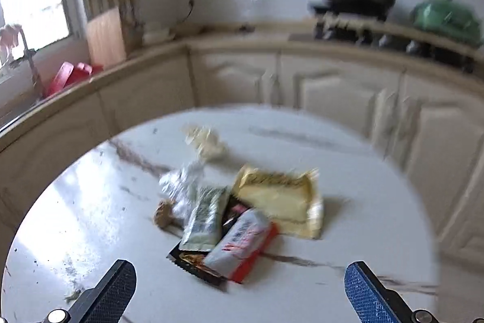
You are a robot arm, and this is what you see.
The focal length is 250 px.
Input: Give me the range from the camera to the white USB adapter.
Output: Not in view
Input: Find a green sachet and give the pixel.
Output: (204, 218)
Input: Give a pixel on the red-and-white wrapper, and its distance along the optical axis in centimeters.
Output: (240, 247), 21.8 centimeters
Input: Where in the image do you see a brown crumb ball, and how far from the camera (in centimeters)?
Output: (164, 215), 26.7 centimeters
Input: Give a pixel on a pale yellow wrapper, and its distance along the optical axis in centimeters.
Output: (206, 141), 34.6 centimeters
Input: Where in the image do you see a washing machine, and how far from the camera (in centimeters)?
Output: No washing machine in view
